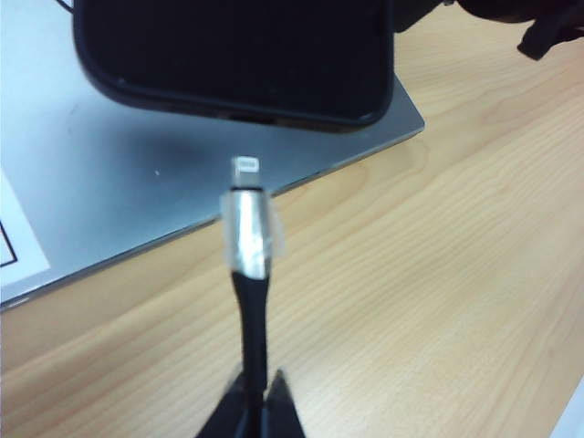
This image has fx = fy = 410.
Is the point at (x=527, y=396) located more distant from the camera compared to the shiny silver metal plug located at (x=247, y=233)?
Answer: yes
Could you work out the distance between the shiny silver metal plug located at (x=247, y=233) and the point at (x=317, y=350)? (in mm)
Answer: 122 mm
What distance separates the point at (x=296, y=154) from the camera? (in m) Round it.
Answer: 0.21 m
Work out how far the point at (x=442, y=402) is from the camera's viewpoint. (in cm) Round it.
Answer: 22 cm
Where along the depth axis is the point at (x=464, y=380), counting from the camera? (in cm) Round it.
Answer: 23 cm
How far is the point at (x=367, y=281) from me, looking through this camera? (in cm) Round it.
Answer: 22 cm
